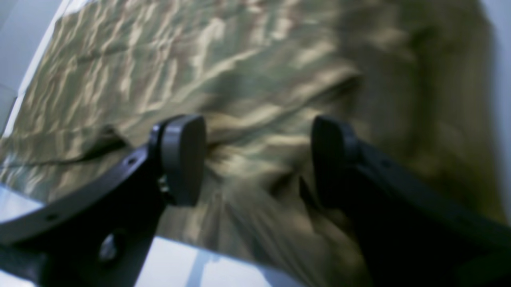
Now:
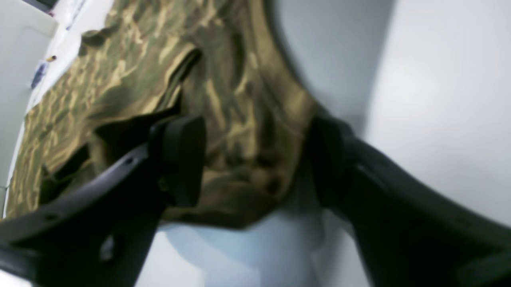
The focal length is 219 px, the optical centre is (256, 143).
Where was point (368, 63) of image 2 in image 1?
out of view
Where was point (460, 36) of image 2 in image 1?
out of view
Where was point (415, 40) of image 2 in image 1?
out of view
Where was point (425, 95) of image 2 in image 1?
out of view
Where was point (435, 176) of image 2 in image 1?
out of view
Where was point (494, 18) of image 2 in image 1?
out of view
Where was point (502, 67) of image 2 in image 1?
out of view
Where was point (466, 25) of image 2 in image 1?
out of view
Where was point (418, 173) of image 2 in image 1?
out of view
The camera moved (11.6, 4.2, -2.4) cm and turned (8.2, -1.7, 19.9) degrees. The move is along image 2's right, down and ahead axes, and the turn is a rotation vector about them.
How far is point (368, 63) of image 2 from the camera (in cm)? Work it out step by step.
Match in image 1: out of view, so can't triangulate
Estimated depth ~ 12.3 cm
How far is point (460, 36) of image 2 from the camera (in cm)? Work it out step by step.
Match in image 1: out of view, so can't triangulate
Estimated depth ~ 10.3 cm
